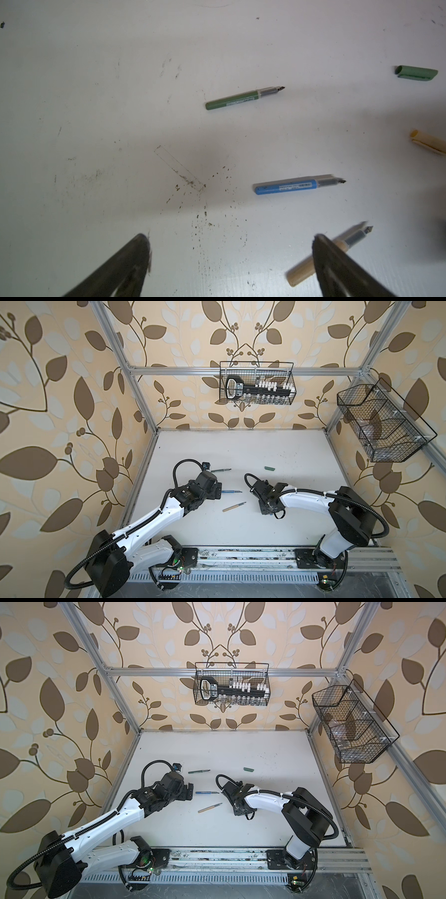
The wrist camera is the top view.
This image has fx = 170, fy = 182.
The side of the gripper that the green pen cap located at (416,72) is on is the right.
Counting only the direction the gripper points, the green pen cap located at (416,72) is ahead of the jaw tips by 219 millimeters.
